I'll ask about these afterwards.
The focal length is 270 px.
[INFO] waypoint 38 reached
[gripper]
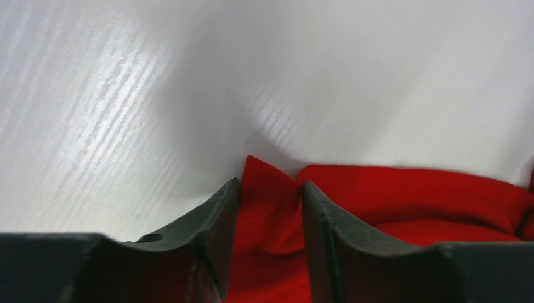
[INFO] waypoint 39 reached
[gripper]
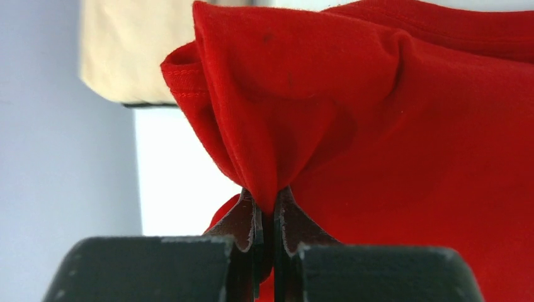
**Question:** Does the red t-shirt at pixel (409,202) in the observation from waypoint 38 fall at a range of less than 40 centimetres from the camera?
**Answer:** yep

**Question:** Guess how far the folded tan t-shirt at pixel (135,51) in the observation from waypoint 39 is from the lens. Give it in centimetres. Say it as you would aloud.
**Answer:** twenty-nine centimetres

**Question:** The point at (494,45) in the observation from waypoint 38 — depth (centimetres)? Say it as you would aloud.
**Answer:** seventeen centimetres

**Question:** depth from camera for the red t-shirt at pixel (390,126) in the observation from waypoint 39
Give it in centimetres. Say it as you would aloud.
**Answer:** seventeen centimetres

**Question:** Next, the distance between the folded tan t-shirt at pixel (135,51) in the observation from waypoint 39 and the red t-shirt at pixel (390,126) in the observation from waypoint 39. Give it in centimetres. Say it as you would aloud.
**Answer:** twenty-seven centimetres

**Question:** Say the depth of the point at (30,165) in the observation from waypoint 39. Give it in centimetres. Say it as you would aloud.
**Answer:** thirty-nine centimetres

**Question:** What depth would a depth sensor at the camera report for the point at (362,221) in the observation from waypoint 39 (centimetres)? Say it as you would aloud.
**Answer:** eighteen centimetres

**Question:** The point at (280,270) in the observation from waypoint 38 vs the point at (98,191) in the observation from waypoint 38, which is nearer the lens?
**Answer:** the point at (98,191) in the observation from waypoint 38

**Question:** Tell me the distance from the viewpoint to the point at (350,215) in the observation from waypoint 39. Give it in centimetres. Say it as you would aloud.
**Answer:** eighteen centimetres

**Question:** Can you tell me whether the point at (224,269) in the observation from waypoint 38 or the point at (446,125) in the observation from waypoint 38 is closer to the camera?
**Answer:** the point at (224,269) in the observation from waypoint 38

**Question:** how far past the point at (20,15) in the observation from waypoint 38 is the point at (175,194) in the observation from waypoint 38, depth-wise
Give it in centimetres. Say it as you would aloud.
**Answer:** four centimetres

